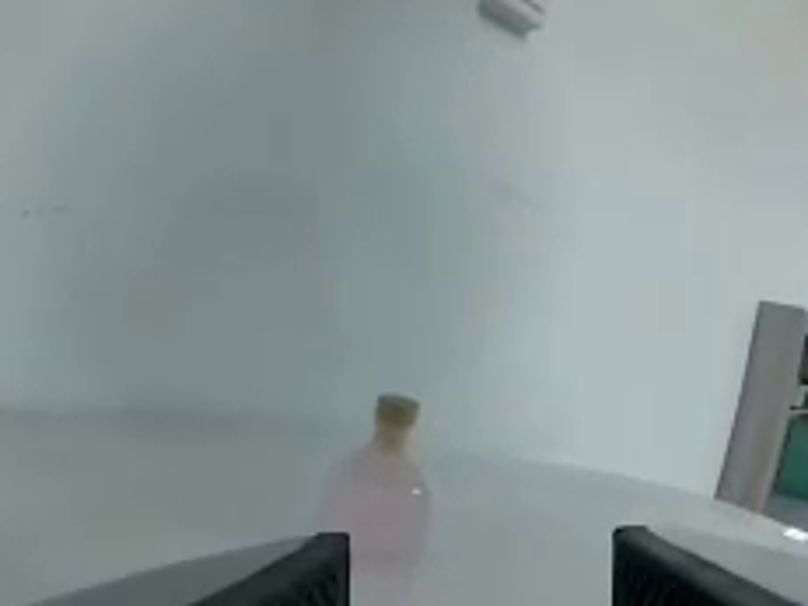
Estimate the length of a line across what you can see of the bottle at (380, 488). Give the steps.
Actual size ≈ 6.5 cm
Opposite edges: (330, 488), (424, 488)
Size in pixels = 424 − 330 = 94 px
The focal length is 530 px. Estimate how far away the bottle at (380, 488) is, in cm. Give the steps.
Depth = focal length × actual size / size in pixels = 530 × 6.5 / 94 = 36.6 cm
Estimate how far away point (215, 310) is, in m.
0.48
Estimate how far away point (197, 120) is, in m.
0.45
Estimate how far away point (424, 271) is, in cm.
62.6
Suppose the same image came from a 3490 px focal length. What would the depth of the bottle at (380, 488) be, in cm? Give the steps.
Depth = focal length × actual size / size in pixels = 3490 × 6.5 / 94 = 241.3 cm
